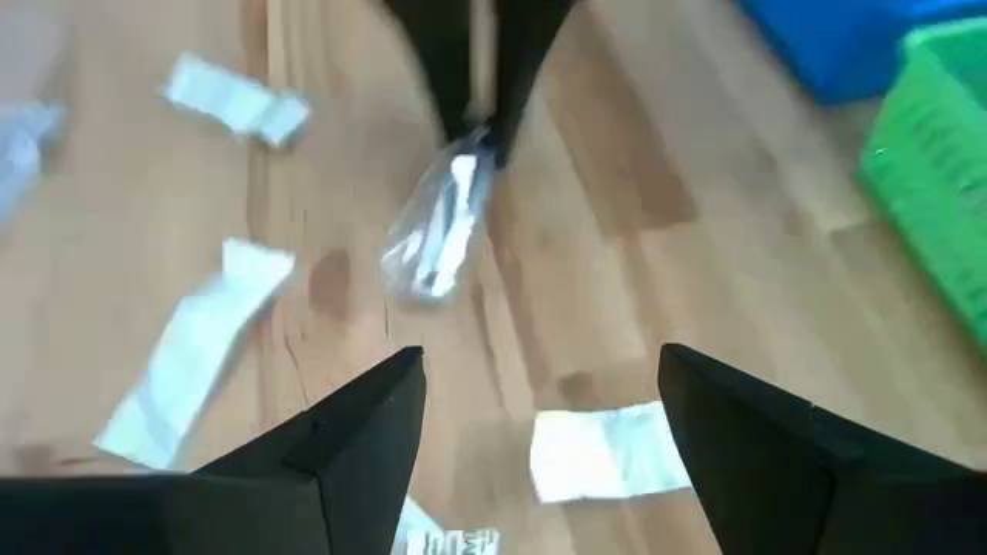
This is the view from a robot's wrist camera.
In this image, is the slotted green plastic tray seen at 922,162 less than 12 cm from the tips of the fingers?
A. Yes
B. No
B
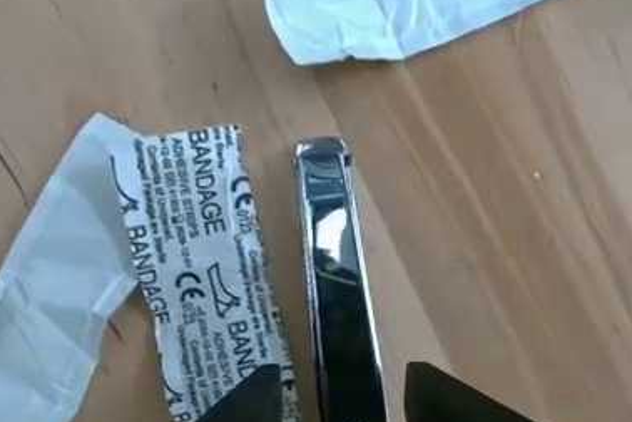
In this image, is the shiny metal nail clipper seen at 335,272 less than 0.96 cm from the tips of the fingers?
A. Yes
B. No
B
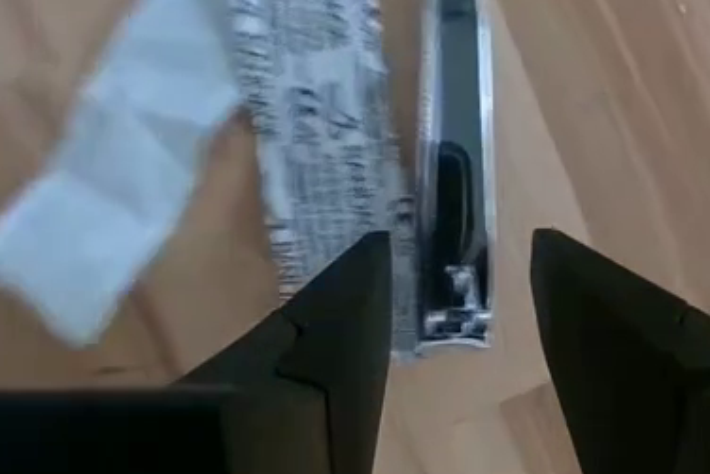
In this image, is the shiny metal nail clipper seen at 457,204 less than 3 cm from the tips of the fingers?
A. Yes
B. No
A
